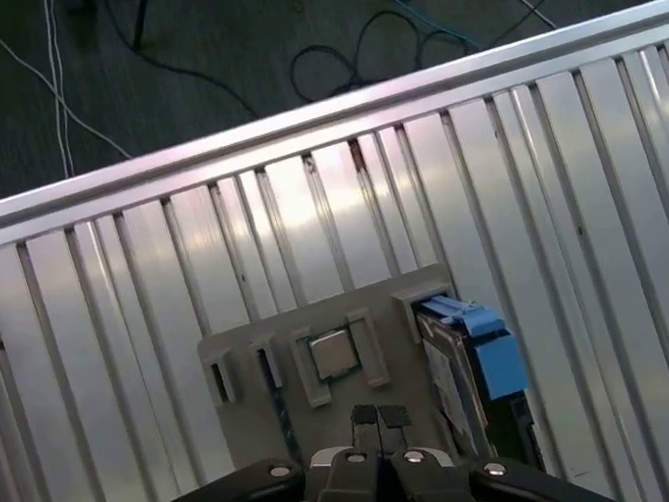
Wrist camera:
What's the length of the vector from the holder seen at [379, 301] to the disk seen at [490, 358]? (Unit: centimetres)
Roughly 15.6 cm in a straight line.
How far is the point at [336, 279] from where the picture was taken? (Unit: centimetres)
Looks like 37.8 cm.
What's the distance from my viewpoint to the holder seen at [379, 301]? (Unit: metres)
0.369 m.
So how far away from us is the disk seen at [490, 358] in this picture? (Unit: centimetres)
Roughly 21.7 cm.
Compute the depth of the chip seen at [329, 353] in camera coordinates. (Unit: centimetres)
It's roughly 35.8 cm from the lens.
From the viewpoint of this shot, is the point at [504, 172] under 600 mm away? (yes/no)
yes
